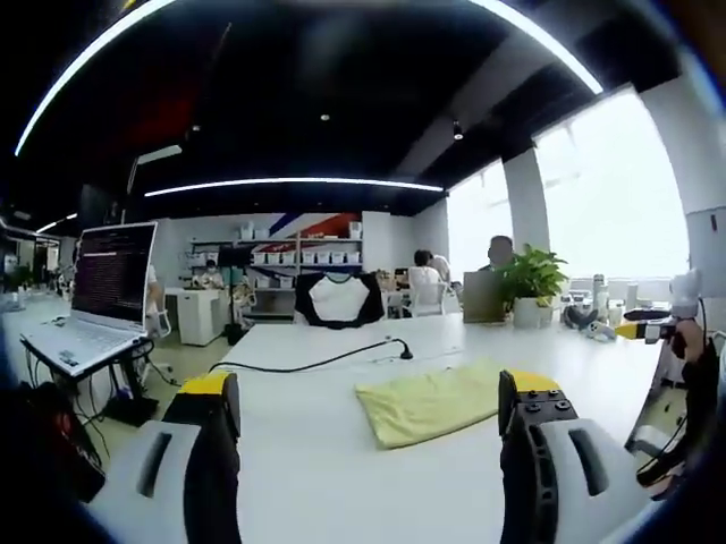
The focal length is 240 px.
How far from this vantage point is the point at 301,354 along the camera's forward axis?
0.681 m

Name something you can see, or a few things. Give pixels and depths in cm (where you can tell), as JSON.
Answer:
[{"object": "yellow garment", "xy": [437, 400], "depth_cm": 38.3}, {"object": "open laptop", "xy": [96, 297]}, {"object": "black cable", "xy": [312, 364]}, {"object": "white table", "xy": [306, 453], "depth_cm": 24.2}]

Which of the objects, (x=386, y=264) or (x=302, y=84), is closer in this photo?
(x=302, y=84)

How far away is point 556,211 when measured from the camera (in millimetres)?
2085

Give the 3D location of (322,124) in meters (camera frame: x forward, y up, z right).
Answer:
(2.588, 1.848, -0.619)

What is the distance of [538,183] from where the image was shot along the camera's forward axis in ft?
7.398

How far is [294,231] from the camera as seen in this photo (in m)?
5.265

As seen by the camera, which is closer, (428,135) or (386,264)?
(428,135)

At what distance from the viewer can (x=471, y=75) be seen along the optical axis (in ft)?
5.010

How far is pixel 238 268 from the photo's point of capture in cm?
349.0

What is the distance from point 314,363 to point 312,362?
0.017 meters

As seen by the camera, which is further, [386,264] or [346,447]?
[386,264]

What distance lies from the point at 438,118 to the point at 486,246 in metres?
2.076

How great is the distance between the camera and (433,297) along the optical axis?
9.705ft

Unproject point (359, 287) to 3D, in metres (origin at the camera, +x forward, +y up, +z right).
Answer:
(1.329, -0.101, -0.069)

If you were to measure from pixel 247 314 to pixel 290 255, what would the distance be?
5.309 feet

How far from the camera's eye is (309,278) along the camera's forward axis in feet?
4.185

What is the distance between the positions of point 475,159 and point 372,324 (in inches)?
129.44
